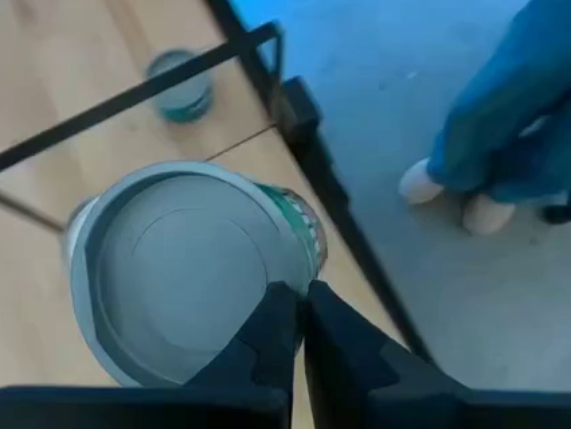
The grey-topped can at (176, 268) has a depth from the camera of 12.0 centimeters.
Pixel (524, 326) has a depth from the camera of 125.7 centimeters.
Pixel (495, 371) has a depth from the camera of 122.2 centimeters.
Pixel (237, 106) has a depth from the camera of 45.0 centimeters.
